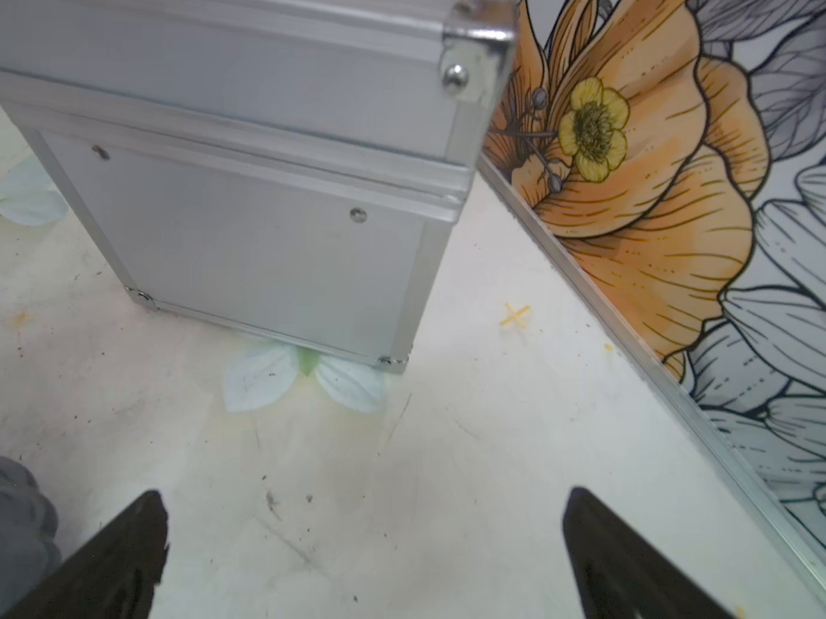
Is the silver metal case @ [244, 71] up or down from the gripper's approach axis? It's up.
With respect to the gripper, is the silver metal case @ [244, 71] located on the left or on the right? Left!
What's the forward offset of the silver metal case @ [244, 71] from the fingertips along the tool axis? About 2.0 in, forward only.
